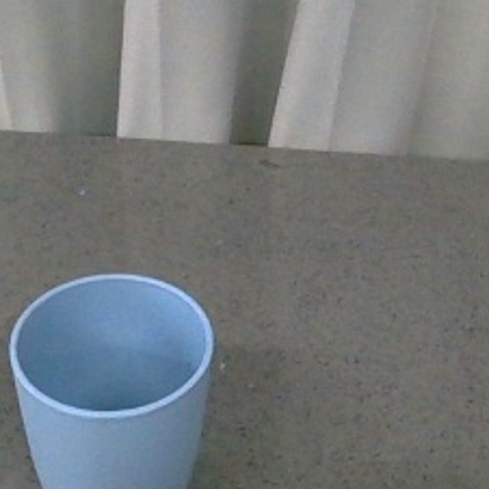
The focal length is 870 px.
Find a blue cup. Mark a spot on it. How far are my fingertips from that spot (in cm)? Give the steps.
Where the fingertips would meet: pixel (284, 366), depth ≈ 10.2 cm
Blue cup: pixel (111, 353), depth ≈ 38.6 cm
Ahead = object depth − fingertip depth = 38.6 − 10.2 = 28.4 cm
Right of the fingertips ≈ -5.2 cm
Down from the fingertips ≈ 5.4 cm
Distance = √(ahead² + right² + down²) = √(28.4² + (-5.2)² + 5.4²) = 29.4 cm
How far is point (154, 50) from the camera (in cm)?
62.5
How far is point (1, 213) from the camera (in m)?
0.59
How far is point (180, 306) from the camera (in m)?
0.36
